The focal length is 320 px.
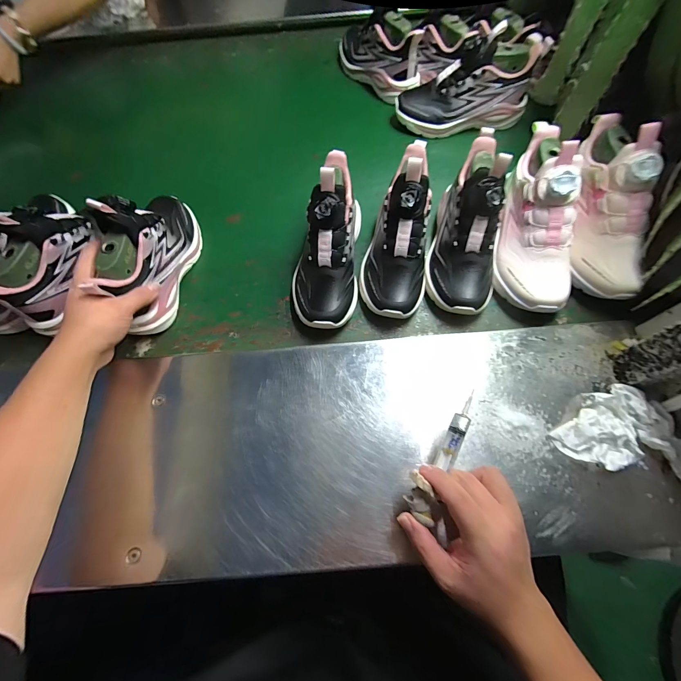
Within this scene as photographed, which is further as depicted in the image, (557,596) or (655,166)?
(557,596)

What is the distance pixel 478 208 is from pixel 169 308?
1.374ft

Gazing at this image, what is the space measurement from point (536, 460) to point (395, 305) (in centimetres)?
23.1

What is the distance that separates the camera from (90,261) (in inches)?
14.55

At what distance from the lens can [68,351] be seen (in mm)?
322

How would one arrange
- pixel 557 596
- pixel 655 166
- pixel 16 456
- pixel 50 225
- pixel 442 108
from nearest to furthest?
pixel 16 456, pixel 655 166, pixel 50 225, pixel 557 596, pixel 442 108

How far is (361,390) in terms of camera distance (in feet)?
1.23

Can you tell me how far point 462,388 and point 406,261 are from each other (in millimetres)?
174

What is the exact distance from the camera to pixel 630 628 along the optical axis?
77.7 centimetres

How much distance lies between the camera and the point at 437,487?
0.27m

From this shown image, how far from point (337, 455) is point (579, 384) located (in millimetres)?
285

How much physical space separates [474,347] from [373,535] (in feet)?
0.78

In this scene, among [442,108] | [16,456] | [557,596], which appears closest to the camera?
[16,456]

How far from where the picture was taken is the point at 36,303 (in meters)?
0.39

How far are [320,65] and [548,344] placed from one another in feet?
2.38

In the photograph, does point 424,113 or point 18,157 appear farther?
point 18,157

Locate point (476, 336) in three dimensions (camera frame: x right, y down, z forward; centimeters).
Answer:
(16.9, -0.5, 39.9)

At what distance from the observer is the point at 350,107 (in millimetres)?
691

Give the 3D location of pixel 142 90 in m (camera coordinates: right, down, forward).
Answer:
(-0.472, -0.595, 0.762)

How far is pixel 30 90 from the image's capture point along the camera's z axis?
2.052ft

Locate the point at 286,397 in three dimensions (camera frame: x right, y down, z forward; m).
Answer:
(-0.063, 0.066, 0.374)

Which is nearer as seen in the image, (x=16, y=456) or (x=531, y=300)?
(x=16, y=456)

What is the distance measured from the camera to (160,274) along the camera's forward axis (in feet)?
1.38
